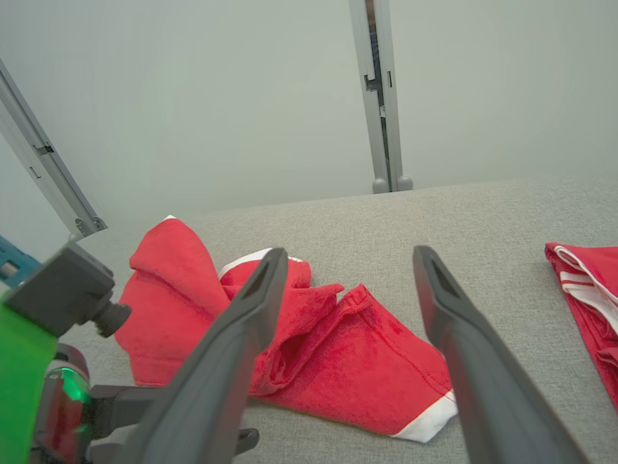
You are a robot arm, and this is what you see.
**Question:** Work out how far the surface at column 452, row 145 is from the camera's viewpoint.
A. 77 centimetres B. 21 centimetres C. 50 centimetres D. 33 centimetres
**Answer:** A

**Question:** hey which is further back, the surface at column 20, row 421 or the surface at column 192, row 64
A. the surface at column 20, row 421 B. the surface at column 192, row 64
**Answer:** B

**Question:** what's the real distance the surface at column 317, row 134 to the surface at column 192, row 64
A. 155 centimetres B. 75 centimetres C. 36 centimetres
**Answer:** C

